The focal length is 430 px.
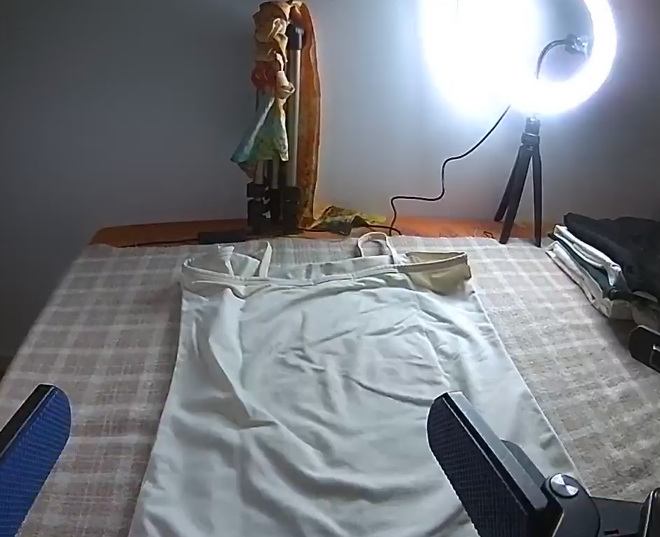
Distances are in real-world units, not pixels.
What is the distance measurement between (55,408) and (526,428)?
1.237 feet

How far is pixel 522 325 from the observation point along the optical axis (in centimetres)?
48.7

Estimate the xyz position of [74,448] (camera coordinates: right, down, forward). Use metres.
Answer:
(-0.204, 0.152, 0.289)

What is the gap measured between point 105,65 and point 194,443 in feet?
1.740

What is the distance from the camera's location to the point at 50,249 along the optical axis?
2.107ft

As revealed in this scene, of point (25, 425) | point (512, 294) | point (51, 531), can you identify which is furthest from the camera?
point (512, 294)

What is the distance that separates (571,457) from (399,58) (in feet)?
1.833

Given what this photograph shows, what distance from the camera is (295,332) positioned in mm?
441

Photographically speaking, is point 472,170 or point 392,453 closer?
point 392,453

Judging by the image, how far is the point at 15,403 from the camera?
31.3 cm

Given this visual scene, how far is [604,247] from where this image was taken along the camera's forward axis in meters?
0.511

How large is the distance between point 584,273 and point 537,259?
9.6 cm

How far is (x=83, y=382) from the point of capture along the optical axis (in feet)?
1.155

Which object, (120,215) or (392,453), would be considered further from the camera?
(120,215)

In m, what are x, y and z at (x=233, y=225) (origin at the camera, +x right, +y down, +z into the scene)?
(-0.147, -0.066, 0.650)

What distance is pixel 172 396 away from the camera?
1.148 ft

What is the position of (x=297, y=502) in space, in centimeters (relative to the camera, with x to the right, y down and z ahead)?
(-1.7, 16.6, 27.6)

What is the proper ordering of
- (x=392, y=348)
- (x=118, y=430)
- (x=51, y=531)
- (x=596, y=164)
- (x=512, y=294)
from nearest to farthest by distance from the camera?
1. (x=51, y=531)
2. (x=118, y=430)
3. (x=392, y=348)
4. (x=512, y=294)
5. (x=596, y=164)

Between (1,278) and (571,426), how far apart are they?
91.9 centimetres

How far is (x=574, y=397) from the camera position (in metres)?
0.385

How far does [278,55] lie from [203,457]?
0.458 m

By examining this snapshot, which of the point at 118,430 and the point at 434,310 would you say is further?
the point at 434,310

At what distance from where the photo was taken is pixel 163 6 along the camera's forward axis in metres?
0.492
